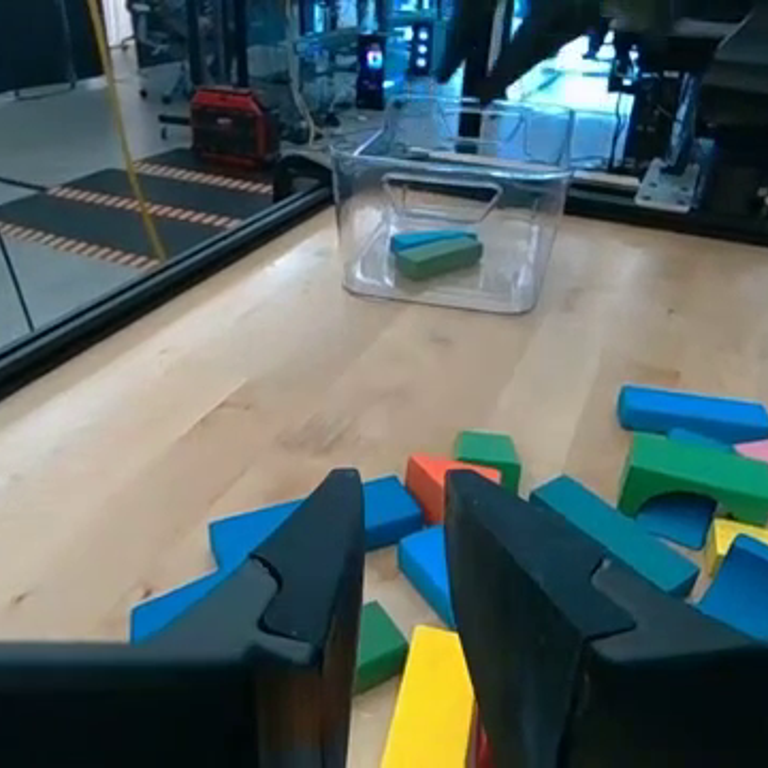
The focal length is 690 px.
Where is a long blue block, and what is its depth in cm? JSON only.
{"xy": [566, 498], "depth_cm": 31.1}
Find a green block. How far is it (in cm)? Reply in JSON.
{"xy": [670, 466], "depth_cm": 30.8}
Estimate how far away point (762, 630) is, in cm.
25.1
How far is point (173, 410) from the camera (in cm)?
38.9
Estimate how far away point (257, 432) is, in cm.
37.3
